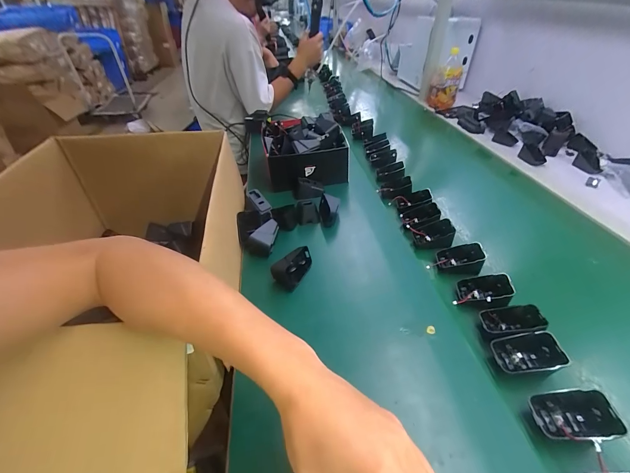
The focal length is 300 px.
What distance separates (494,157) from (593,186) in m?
0.289

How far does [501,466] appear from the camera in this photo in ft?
0.938

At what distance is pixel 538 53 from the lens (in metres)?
1.154

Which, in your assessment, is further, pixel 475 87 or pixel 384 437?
pixel 475 87

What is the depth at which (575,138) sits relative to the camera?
891 millimetres

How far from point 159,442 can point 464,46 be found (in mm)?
1675

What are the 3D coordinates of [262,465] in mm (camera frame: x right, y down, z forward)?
(-66, 289, 378)

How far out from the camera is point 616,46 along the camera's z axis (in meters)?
1.065

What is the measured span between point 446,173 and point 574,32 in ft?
2.094

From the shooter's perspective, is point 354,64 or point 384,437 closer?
point 384,437

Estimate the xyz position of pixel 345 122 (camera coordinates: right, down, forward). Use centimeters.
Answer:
(10.7, -40.4, 106.3)

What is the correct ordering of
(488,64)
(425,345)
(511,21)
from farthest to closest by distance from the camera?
1. (488,64)
2. (511,21)
3. (425,345)

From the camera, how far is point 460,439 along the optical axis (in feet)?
0.994

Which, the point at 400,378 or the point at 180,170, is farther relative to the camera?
the point at 180,170

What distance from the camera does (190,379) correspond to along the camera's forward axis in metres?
0.371

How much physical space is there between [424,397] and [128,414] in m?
0.305

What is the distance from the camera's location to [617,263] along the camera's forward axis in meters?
0.645

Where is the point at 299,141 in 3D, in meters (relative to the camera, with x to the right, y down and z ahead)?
(-0.034, -0.212, 0.667)

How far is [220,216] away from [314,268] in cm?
20.6

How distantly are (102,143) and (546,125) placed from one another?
1.220 m

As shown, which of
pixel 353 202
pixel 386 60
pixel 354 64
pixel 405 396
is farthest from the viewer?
pixel 354 64

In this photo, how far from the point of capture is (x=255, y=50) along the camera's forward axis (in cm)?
100.0

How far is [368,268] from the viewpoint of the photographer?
1.621 ft
